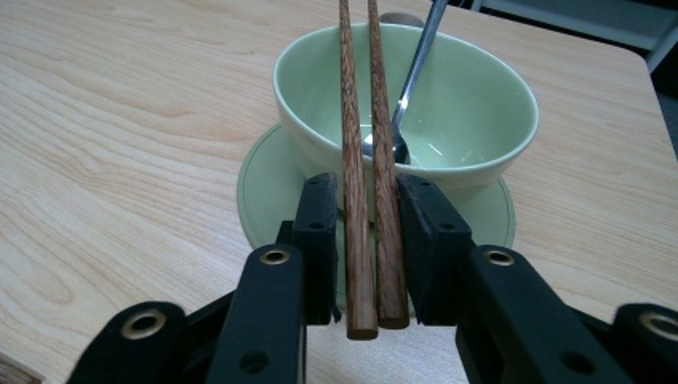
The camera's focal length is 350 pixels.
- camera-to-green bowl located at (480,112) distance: 0.192 meters.
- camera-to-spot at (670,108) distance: 1.545 meters.
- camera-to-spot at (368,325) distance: 0.075 meters.
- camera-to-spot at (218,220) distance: 0.185 meters.
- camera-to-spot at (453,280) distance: 0.074 meters.
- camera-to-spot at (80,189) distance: 0.192 meters.
